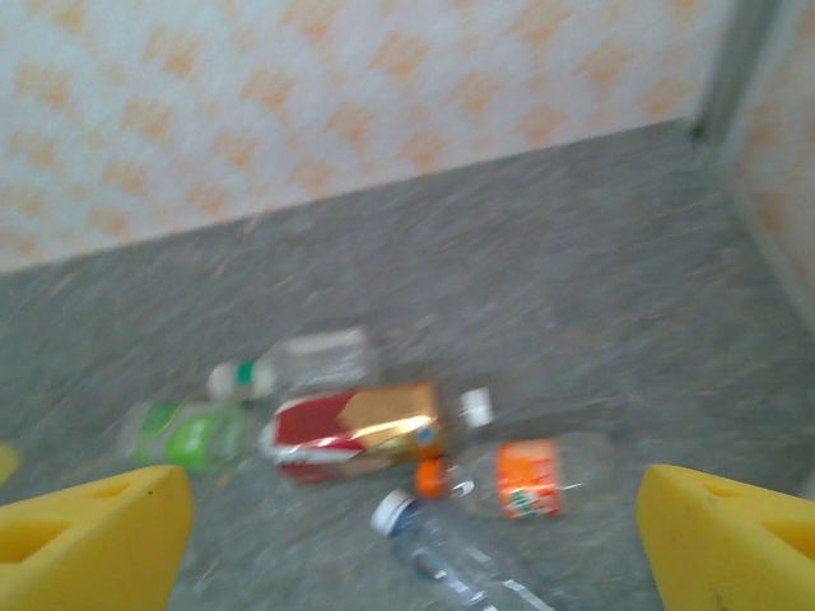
**Given the gripper's current pointing direction, how far ahead of the fingertips is the orange cap at pixel x=431, y=474?**
236 millimetres

**Given the gripper's current pointing direction, how far ahead of the fingertips is the bottle at pixel x=564, y=474?**
202 millimetres

**Given the gripper's current pointing direction, how far ahead of the fingertips is the white cap at pixel x=476, y=406?**
265 millimetres

**lateral delta fingertips to the white cap at pixel x=476, y=406**
53 millimetres to the right

**gripper to the orange cap at pixel x=431, y=474: go left or go right?**
Right

**How far left or right of the fingertips is the bottle at pixel x=564, y=474?**
111 millimetres to the right

